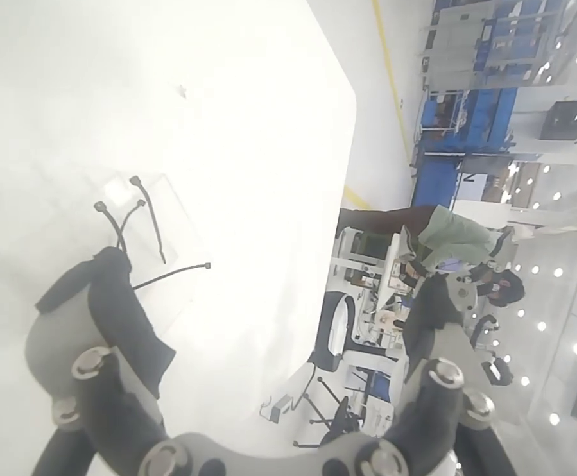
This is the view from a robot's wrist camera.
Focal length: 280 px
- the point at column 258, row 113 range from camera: 35 cm
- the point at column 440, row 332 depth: 10 cm
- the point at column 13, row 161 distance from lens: 15 cm
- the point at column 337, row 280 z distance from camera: 317 cm
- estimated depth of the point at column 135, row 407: 7 cm
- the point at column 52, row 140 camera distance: 17 cm
